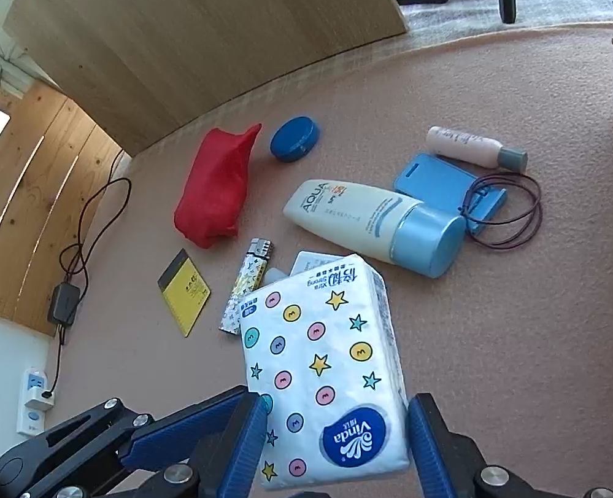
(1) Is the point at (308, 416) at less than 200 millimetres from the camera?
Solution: yep
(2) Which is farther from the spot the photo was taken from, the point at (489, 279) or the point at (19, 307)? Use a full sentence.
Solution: For the point at (489, 279) versus the point at (19, 307), the deeper object is the point at (19, 307).
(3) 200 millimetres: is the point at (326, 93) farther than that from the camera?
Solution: yep
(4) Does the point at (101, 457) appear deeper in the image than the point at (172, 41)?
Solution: nope
